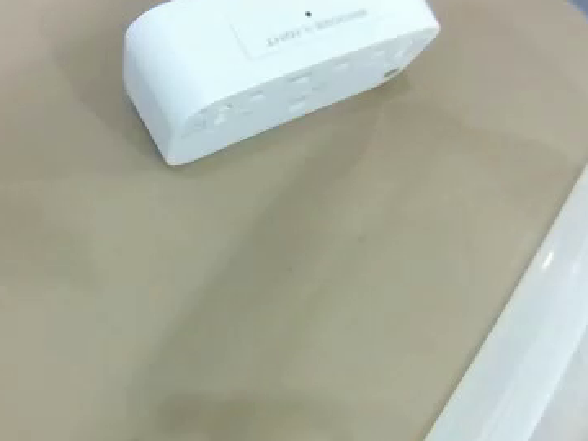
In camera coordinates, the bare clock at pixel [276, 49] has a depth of 22.7cm.
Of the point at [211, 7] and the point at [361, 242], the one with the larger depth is the point at [361, 242].
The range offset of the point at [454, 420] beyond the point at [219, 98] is 4.7cm.
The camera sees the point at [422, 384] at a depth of 28.0cm.
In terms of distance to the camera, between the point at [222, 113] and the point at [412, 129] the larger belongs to the point at [412, 129].
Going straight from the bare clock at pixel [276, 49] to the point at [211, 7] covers 3.1cm.
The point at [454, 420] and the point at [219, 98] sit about 17.9cm from each other.
